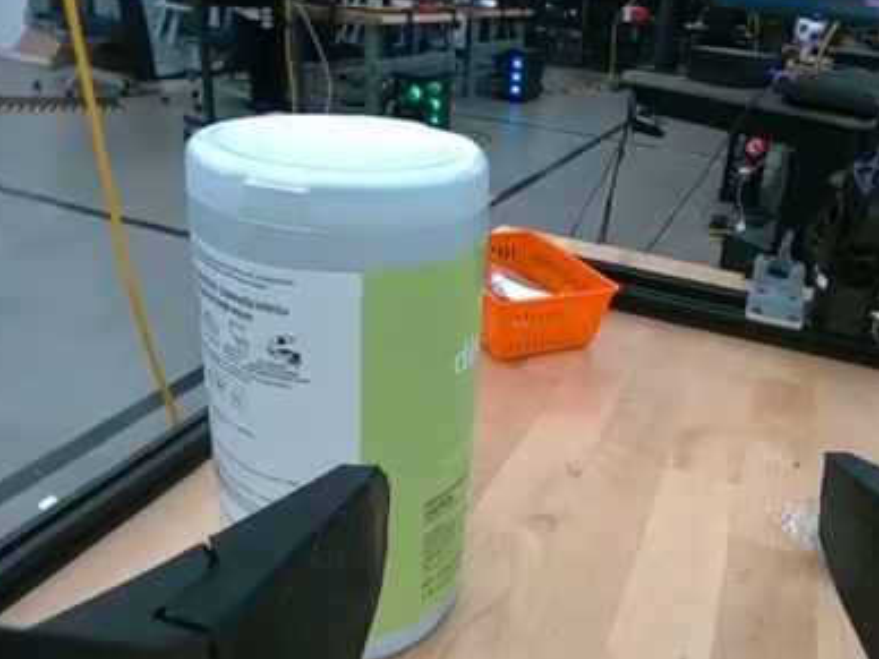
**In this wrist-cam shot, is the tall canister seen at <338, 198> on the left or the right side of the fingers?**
left

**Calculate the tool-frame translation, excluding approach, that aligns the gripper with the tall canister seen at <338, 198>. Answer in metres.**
0.070 left, then 0.022 up

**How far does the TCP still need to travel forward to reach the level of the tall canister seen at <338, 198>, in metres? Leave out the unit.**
0.130

